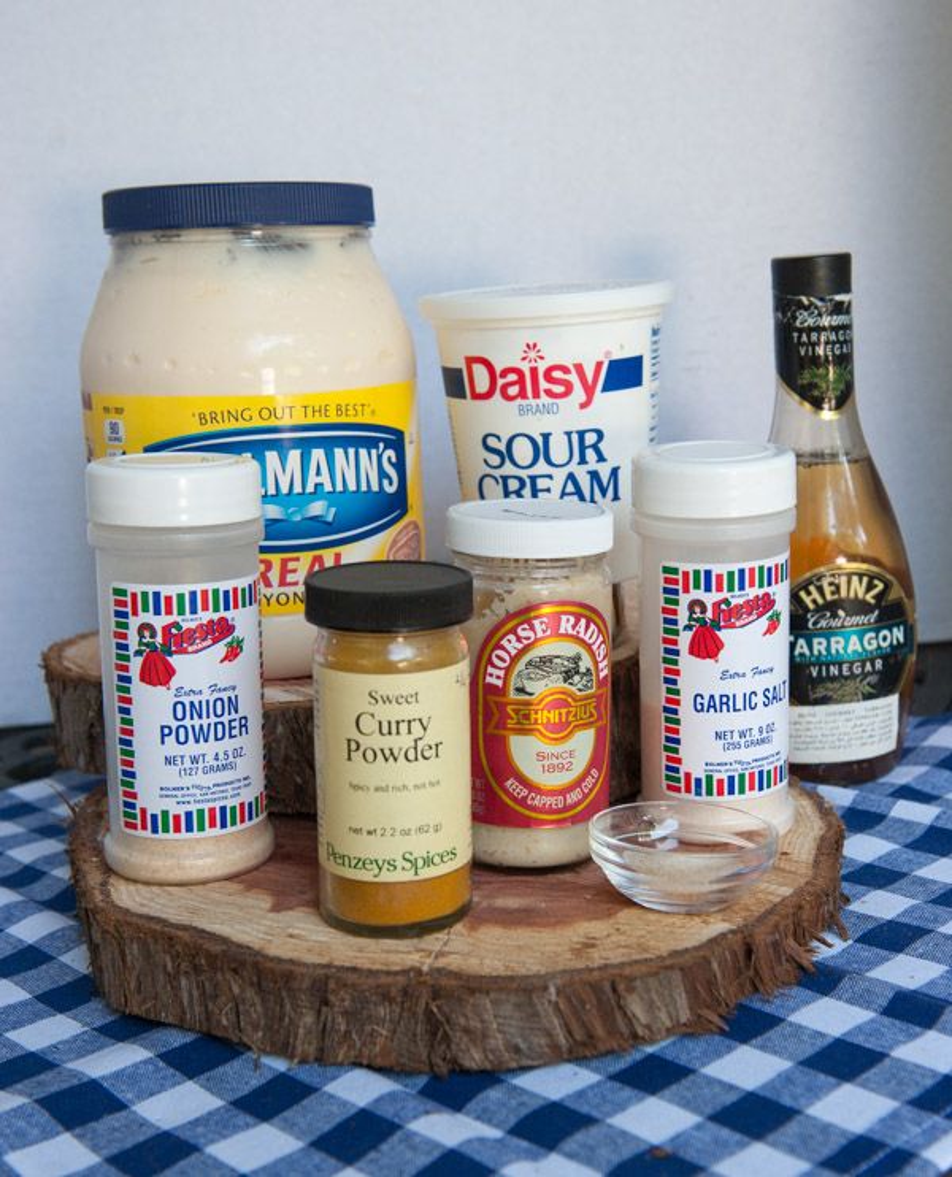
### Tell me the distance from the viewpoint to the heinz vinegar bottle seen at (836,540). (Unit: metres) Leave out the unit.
0.909

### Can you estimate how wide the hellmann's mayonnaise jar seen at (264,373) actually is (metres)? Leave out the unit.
0.124

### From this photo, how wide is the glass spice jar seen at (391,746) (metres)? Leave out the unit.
0.048

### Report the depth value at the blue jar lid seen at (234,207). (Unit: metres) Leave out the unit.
0.799

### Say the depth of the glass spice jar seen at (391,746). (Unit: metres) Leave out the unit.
0.707

